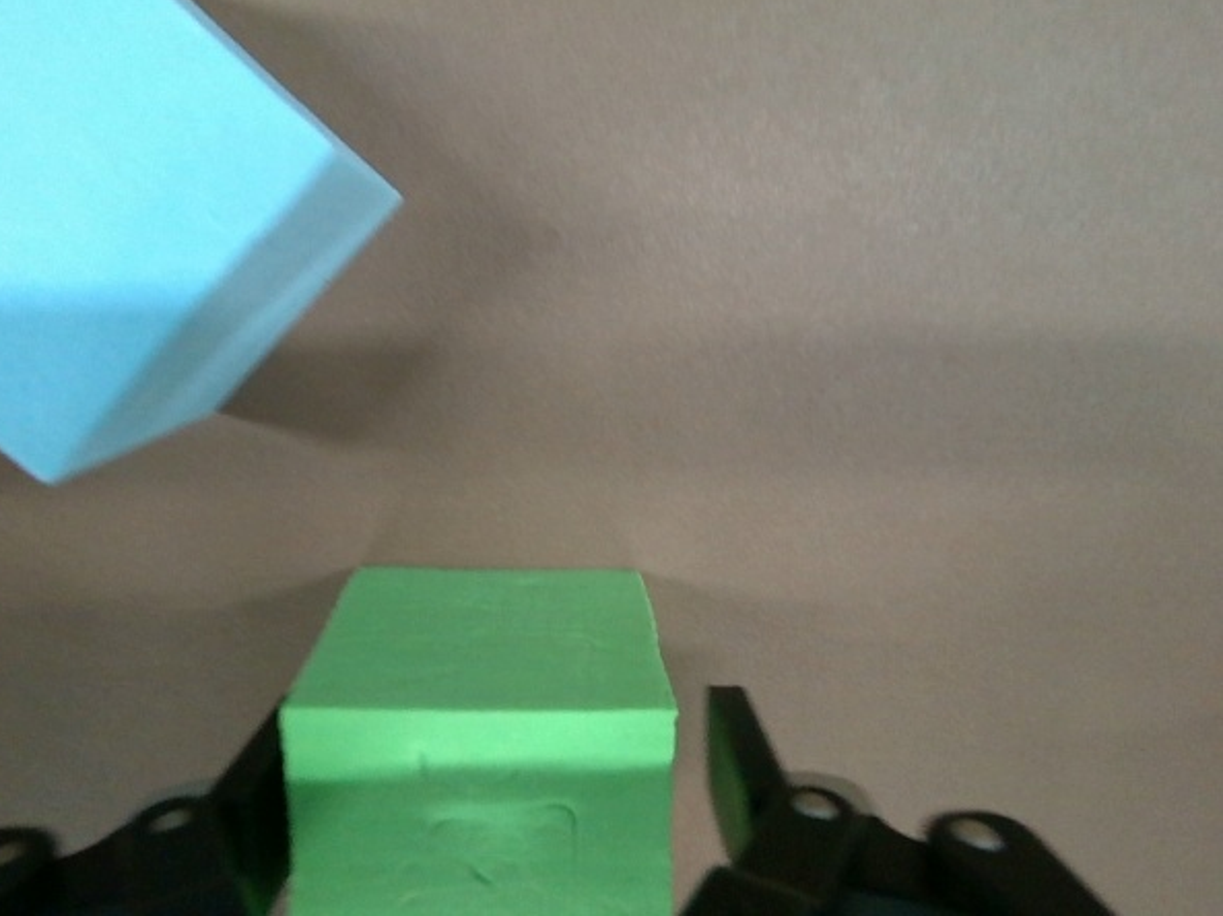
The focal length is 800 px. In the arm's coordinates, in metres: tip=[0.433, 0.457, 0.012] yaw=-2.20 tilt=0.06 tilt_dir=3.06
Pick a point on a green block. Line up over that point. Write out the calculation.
Green block: pixel (483, 749)
Spot straight below the gripper: (515, 714)
Error right in the image ≈ -0.003 m
Error up in the image ≈ 0.019 m, after correcting for the viewing angle (in raw pixels, the point is below the landing spot)
Image right, in the arm's axes = (cos(yaw), sin(yaw)) = (cos(-2.20), sin(-2.20)) = (-0.589, -0.808)
Image up, in the arm's axes = (-sin(yaw), cos(yaw)) = (0.808, -0.589)
Move = error right × image right + error up × image up = -0.003 × (-0.589, -0.808) + 0.019 × (0.808, -0.589) = (0.017, -0.009) m
New position = tip + move = (0.433, 0.457) + (0.017, -0.009) = (0.450, 0.448) m
Distance to move = √(0.017² + (-0.009)²) = 0.019 m
Lined up before the move (within 0.02 m)? 0.019 < 0.02, so yes
